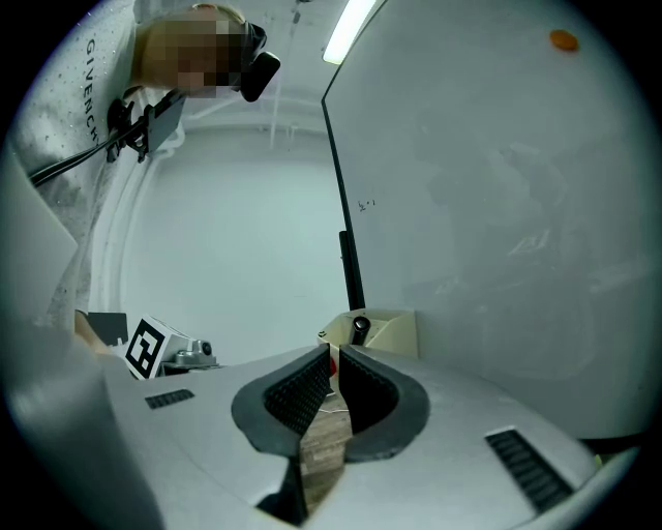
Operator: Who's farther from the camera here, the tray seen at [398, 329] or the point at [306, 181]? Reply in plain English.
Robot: For the tray seen at [398, 329] versus the point at [306, 181], the deeper object is the point at [306, 181].
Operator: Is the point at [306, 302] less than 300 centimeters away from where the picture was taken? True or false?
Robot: True
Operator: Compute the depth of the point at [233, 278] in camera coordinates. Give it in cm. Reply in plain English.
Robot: The depth of the point at [233, 278] is 140.1 centimeters.
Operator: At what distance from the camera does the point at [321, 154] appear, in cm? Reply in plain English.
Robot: Looking through the camera, the point at [321, 154] is about 206.0 centimeters away.
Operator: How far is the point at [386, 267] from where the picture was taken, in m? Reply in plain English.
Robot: The distance between the lens and the point at [386, 267] is 0.242 meters.
